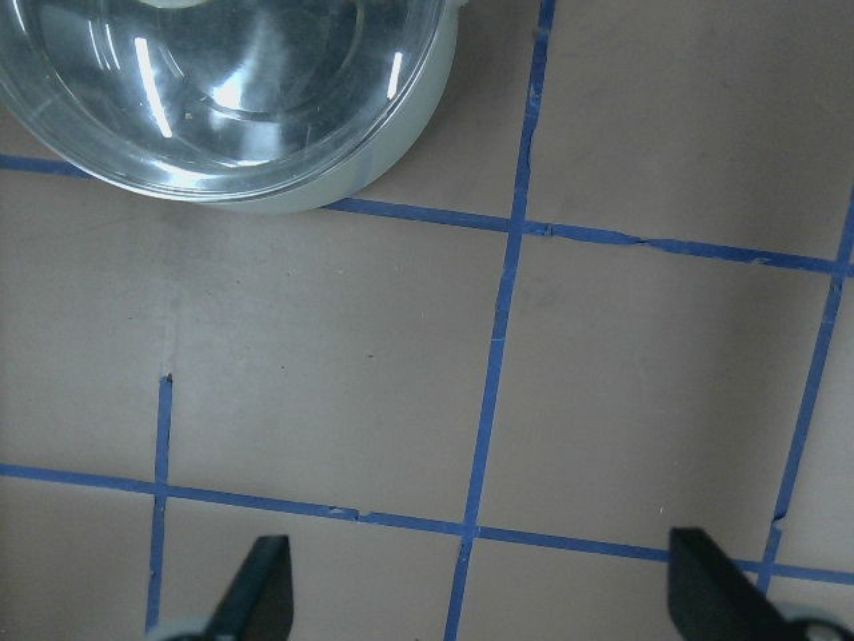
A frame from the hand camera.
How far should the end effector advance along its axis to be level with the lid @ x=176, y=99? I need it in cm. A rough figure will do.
24
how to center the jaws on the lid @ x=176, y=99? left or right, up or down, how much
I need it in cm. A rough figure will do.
17 to the left, 17 up
